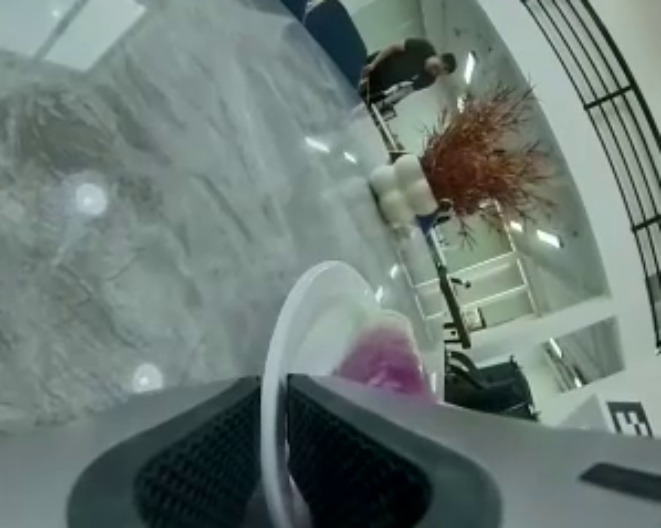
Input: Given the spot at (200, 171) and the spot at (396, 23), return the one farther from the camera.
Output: the spot at (396, 23)
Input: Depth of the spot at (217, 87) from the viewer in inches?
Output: 6.9 inches
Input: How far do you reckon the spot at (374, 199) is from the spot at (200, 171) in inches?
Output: 15.5 inches
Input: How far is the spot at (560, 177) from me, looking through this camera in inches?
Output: 147.3 inches
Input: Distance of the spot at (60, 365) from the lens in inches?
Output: 2.5 inches
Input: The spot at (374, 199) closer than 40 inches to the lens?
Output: yes
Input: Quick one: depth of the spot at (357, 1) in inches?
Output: 172.4 inches
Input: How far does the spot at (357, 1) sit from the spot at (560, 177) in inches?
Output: 155.9 inches
